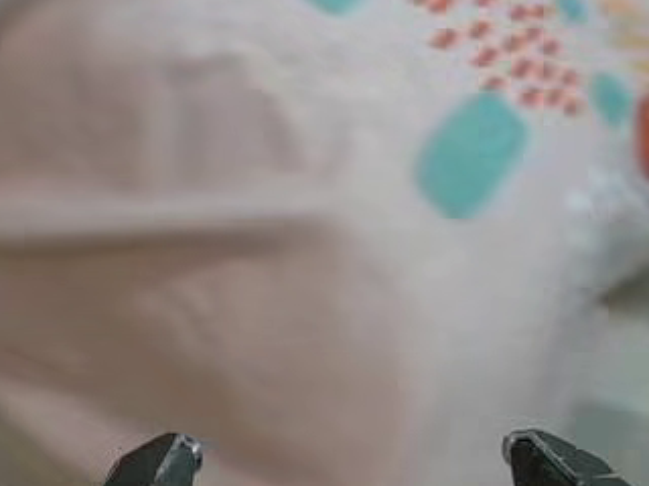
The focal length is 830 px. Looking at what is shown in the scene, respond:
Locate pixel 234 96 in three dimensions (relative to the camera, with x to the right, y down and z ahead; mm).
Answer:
(-24, -38, 220)

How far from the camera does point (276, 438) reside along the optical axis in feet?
0.720

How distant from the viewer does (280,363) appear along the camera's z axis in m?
0.216

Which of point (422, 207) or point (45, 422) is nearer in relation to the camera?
point (422, 207)

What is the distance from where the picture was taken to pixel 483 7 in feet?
0.811

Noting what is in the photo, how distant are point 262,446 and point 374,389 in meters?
0.038

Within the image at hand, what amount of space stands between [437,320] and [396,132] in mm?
51

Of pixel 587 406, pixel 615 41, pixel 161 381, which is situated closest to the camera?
pixel 161 381

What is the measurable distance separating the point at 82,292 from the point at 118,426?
4.8cm

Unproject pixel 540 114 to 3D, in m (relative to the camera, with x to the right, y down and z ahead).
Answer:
(0.061, -0.036, 0.240)

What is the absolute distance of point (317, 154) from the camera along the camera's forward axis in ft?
0.709

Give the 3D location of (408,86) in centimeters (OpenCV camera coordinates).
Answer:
(2.3, -4.2, 22.7)

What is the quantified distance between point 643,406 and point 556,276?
10.6cm

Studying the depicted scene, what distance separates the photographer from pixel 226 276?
0.719 ft

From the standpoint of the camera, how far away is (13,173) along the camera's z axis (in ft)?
0.812

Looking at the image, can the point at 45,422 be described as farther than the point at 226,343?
Yes

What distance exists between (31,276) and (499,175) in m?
0.140

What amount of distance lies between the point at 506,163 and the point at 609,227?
0.045m

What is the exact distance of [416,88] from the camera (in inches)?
8.96

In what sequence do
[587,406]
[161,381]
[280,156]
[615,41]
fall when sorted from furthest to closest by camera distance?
[587,406]
[615,41]
[161,381]
[280,156]

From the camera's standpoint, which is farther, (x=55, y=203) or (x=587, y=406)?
(x=587, y=406)

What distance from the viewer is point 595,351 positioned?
32.2cm

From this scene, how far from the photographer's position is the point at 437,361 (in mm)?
211
